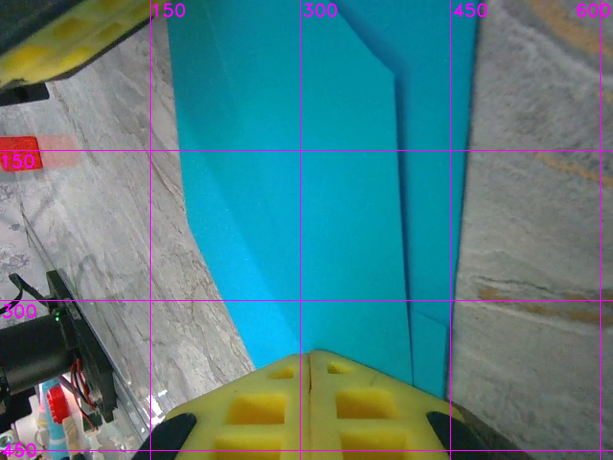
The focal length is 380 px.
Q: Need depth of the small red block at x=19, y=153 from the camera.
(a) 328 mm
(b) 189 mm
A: (a) 328 mm
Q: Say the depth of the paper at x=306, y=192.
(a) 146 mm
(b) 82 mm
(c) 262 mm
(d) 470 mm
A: (b) 82 mm
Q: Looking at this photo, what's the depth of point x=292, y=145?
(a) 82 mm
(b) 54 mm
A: (a) 82 mm
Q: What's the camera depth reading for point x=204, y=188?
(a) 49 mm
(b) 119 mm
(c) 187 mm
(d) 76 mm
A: (b) 119 mm
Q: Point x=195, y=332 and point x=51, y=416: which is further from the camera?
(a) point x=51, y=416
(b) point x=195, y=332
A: (a) point x=51, y=416
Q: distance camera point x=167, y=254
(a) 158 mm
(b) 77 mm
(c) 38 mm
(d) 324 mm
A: (a) 158 mm
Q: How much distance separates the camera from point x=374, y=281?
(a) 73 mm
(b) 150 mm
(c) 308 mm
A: (a) 73 mm
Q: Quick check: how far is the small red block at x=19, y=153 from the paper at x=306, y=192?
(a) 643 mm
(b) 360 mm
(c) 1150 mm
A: (b) 360 mm
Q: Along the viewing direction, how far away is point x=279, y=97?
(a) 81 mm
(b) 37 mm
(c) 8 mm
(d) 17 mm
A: (a) 81 mm
